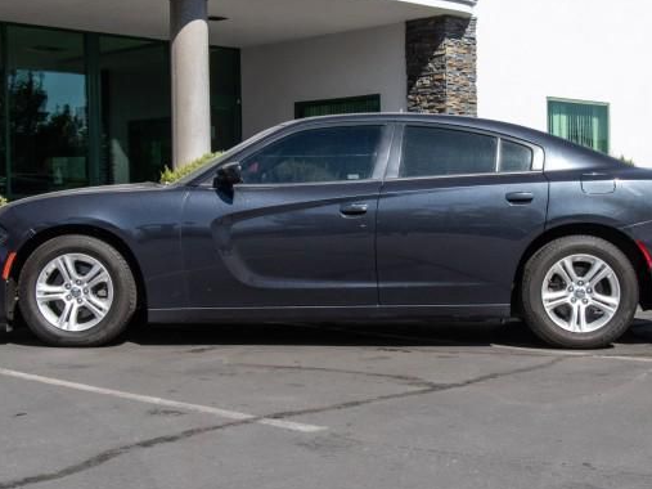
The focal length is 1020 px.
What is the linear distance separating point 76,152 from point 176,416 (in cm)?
1449

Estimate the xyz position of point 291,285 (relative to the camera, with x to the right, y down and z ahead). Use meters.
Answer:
(-0.23, 0.27, 6.83)

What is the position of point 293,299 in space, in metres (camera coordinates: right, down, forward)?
(-0.21, 0.36, 6.84)

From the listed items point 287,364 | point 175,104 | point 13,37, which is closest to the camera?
point 287,364

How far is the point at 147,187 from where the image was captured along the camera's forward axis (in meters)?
7.18

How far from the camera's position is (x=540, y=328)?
6.85 m

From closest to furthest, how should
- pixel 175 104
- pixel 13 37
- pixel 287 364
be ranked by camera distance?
pixel 287 364, pixel 175 104, pixel 13 37

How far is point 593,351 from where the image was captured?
6866 millimetres

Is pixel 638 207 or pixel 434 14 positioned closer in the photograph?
pixel 638 207

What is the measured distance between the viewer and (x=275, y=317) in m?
6.89

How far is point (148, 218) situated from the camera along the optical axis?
6917mm

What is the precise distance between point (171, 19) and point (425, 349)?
9.24m

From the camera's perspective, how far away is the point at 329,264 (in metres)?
6.82

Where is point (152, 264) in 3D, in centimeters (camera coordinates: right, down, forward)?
(-116, 13, 690)

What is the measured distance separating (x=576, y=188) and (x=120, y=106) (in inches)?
544

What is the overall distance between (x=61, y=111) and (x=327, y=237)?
42.0 feet

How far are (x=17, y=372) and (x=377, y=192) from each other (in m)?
2.55

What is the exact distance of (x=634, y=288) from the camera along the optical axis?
6803 mm

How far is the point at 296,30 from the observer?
1856cm

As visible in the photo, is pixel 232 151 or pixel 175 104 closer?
pixel 232 151

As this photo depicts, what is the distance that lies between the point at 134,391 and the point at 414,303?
2069 mm

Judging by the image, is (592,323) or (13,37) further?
(13,37)

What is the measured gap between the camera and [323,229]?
22.4 ft
